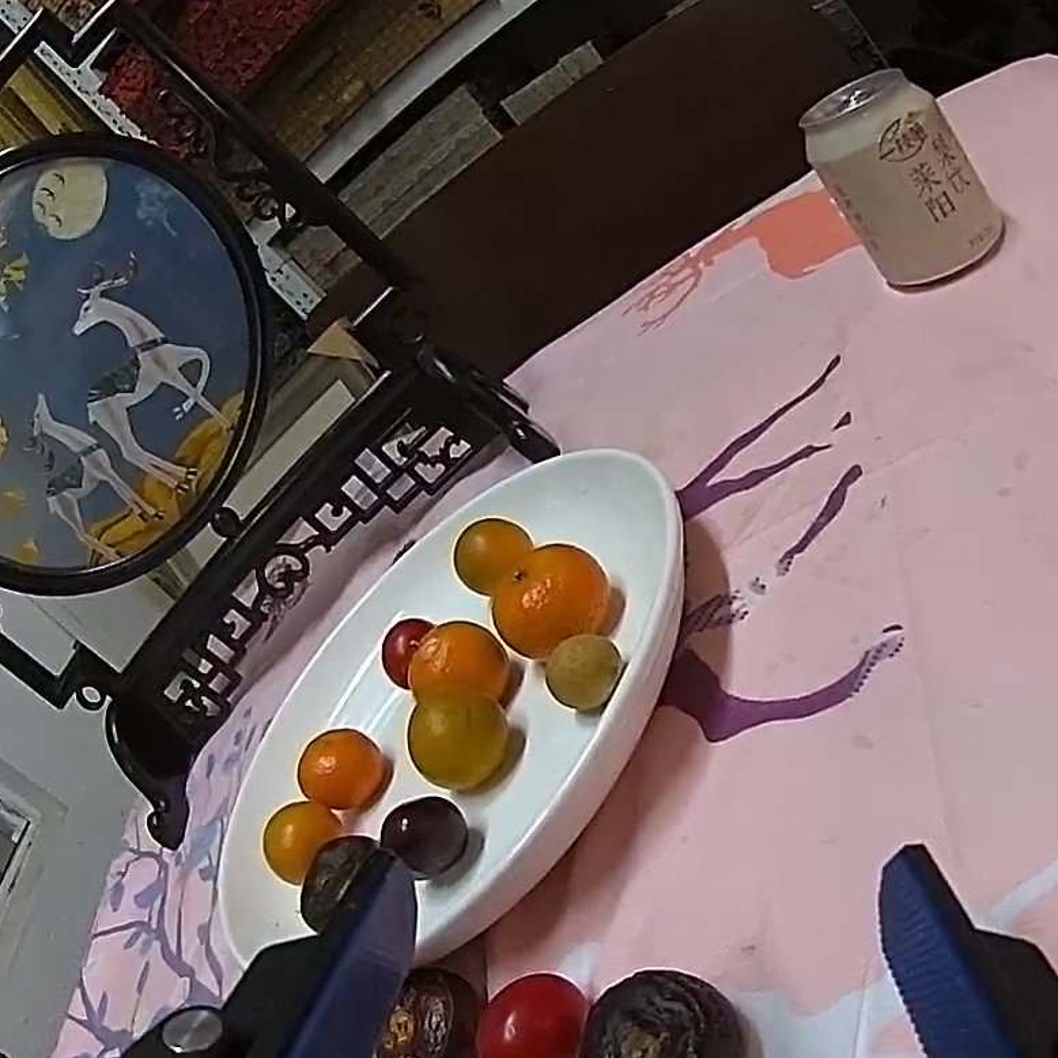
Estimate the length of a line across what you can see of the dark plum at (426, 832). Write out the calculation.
Actual span ≈ 2.8 cm
Edges: (397, 807), (459, 861)
Span in pixels = √((459 - 397)² + (861 - 807)²) = 82 px
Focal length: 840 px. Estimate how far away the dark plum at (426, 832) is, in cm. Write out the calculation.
Depth = focal length × actual span / span in pixels = 840 × 2.8 / 82 = 28.7 cm
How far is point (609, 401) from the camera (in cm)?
47.7
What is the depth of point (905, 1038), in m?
0.16
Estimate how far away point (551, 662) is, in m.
0.28
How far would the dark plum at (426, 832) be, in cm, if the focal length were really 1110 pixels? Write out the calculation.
Depth = focal length × actual span / span in pixels = 1110 × 2.8 / 82 = 37.9 cm
